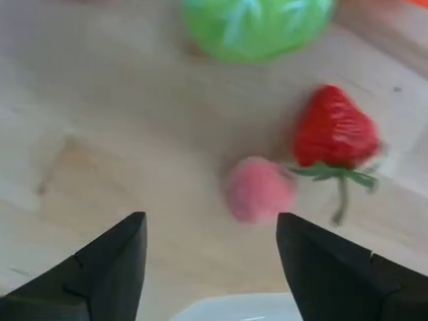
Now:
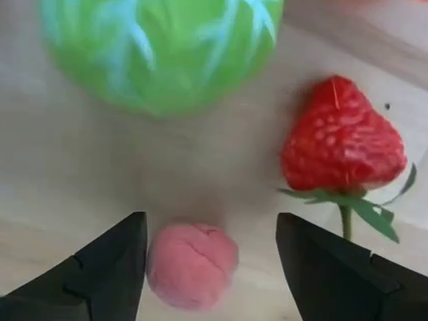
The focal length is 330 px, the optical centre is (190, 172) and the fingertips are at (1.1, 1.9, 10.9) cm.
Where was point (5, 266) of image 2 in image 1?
[96, 187]
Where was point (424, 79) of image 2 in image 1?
[426, 72]
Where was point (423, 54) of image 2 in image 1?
[427, 52]
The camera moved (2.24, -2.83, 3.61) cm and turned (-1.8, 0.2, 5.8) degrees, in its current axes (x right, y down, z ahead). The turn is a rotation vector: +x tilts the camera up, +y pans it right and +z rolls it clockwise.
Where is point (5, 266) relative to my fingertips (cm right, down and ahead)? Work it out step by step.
In image 1: (96, 187)
Lens distortion: small
Without the rotation = (96, 187) rotated by (1.8, -0.2, -5.8) degrees = (96, 186)
Parallax in x = 96 - 5 = 91 px
Pixels from centre = 96 - 190 = -94 px
Depth = (focal length * move right - pixels from centre * move ahead) / parallax = (330 * 2.24 - (-94) * 3.61) / 91 = (739.2 - (-339.34)) / 91 = 1078.54 / 91 = 11.9 cm
Right of the camera = (x - centre x) * depth / focal length = (5 - 190) * 11.9 / 330 = -6.7 cm
Down from the camera = (y - centre y) * depth / focal length = (266 - 172) * 11.9 / 330 = 3.4 cm
Offset = (right, down, depth) - fingertips = (-6.7, 3.4, 11.9) - (1.1, 1.9, 10.9) = (-7.8, 1.5, 1.0) cm
Between the fingers? no
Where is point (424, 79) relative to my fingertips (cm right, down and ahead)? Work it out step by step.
In image 1: (426, 72)
Lens distortion: small
Without the rotation = (426, 72) rotated by (1.8, -0.2, -5.8) degrees = (415, 37)
Parallax in y = 37 - 79 = -42 px
Pixels from centre = 37 - 172 = -135 px
Depth = (focal length * move down - pixels from centre * move ahead) / parallax = (330 * (-2.83) - (-135) * 3.61) / (-42) = (-933.9 - (-487.35)) / (-42) = -446.55 / (-42) = 10.6 cm
Right of the camera = (x - centre x) * depth / focal length = (424 - 190) * 10.6 / 330 = 7.5 cm
Down from the camera = (y - centre y) * depth / focal length = (79 - 172) * 10.6 / 330 = -3.0 cm
Offset = (right, down, depth) - fingertips = (7.5, -3.0, 10.6) - (1.1, 1.9, 10.9) = (6.4, -4.9, -0.3) cm
Between the fingers? no
